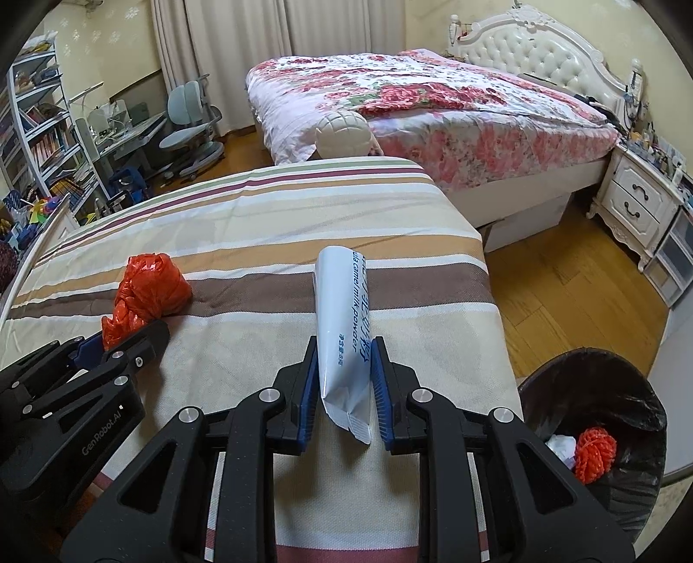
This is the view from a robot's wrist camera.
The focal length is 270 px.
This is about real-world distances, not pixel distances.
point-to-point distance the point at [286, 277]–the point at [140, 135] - 203.4cm.
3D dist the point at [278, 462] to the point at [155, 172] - 269.9cm.
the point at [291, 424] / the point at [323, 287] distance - 6.4cm.
